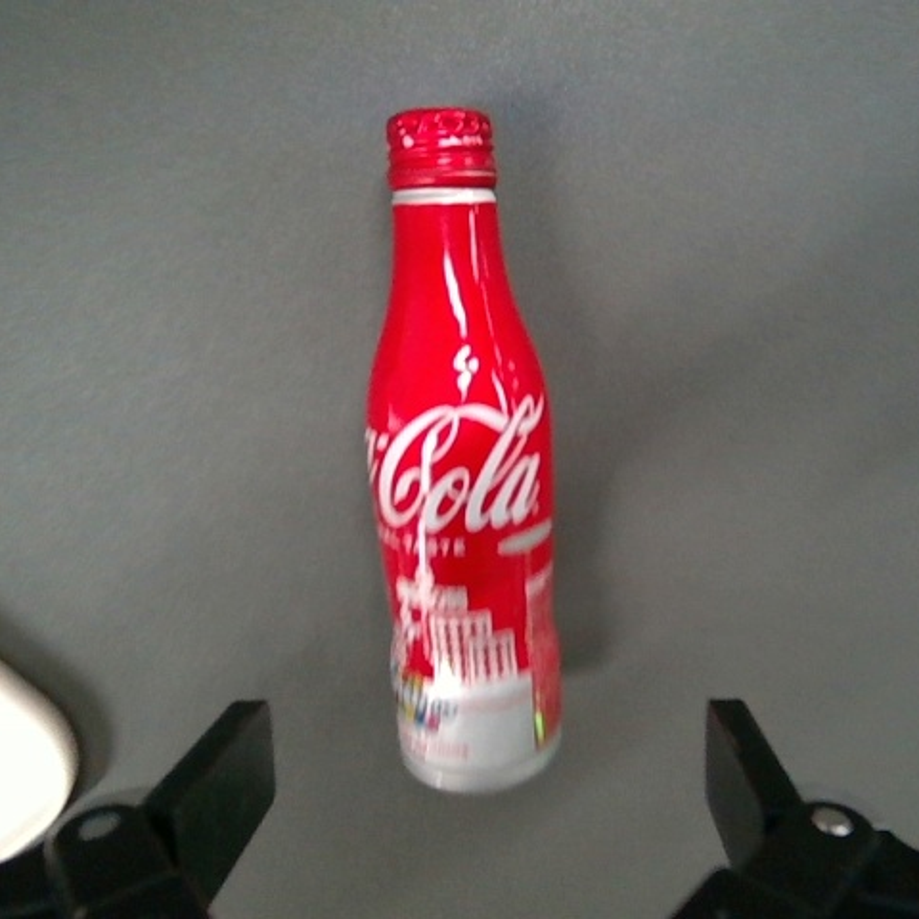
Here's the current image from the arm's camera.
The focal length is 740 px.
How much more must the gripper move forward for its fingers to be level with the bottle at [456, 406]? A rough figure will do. 4 centimeters.
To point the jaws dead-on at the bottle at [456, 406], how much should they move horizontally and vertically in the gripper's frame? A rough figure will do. Left: 1 centimeter / up: 6 centimeters.
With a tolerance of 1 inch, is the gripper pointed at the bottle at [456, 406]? No.
